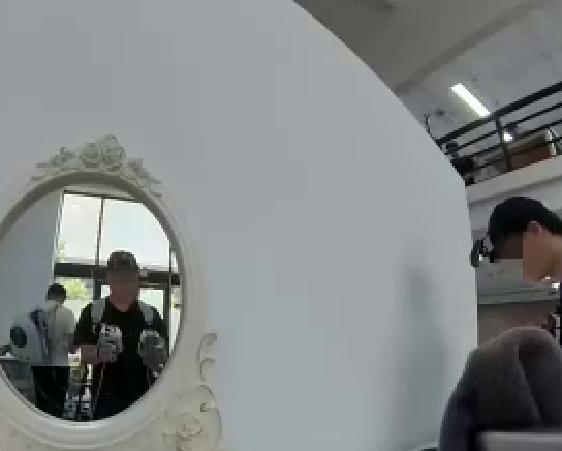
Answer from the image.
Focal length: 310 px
What's the camera depth reading for the spot at pixel (125, 158)? Tell me briefly. Somewhere near 27.8 inches.
The spot at pixel (383, 247) vs the spot at pixel (151, 85): is the first one nearer the camera? (yes/no) no
what is distance of the spot at pixel (137, 189) to the camera
Tell me briefly. 28.0 inches from the camera.
Find the real distance, not the image one, between the spot at pixel (236, 135) and the spot at pixel (151, 85). Tell me briefly. Around 10.4 inches, point to point.
Estimate the distance between the camera and the spot at pixel (236, 135). Tell me briefly. Depth: 35.6 inches.
depth from camera for the spot at pixel (356, 398)
Tell me briefly. The camera is 34.4 inches from the spot at pixel (356, 398).
How far is the spot at pixel (403, 447) from me, looking through this camera? Tell me briefly. Depth: 36.6 inches.
I need the actual distance from the spot at pixel (403, 447) to the spot at pixel (356, 398), not the on-screen one. Tell me briefly. I get 13.8 inches.
